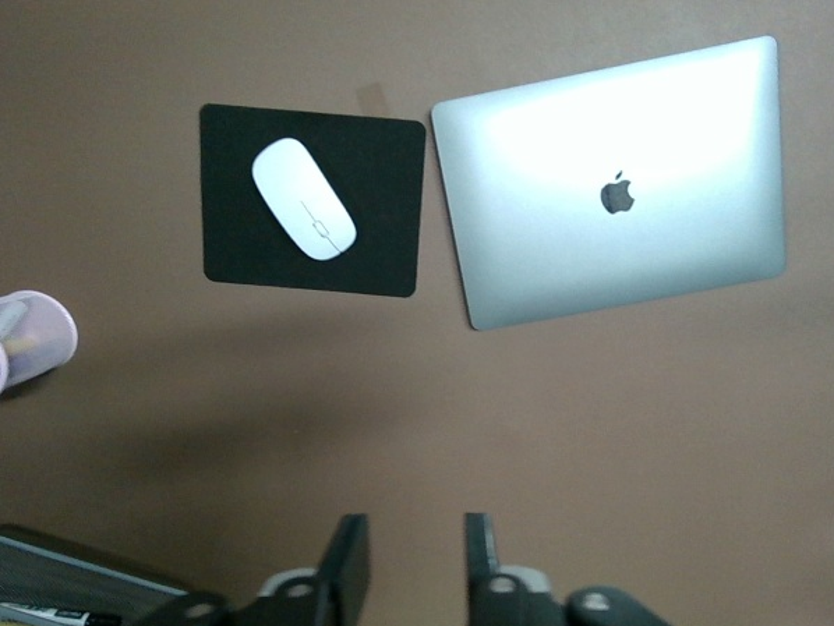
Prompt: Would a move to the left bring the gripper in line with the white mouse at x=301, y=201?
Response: yes

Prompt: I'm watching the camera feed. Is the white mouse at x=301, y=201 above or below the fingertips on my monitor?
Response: above

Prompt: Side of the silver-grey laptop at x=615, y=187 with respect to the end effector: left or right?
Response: right

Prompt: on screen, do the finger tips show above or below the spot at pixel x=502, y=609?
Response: above

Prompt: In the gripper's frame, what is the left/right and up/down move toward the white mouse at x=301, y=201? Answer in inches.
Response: 4.8 in left, then 6.2 in up

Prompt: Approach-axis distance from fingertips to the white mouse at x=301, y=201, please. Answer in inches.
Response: 13.0 in

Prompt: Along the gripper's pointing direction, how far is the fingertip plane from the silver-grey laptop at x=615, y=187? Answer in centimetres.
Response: 34.3 cm

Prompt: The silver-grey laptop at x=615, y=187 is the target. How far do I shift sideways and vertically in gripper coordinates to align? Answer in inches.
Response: 6.3 in right, then 6.8 in up

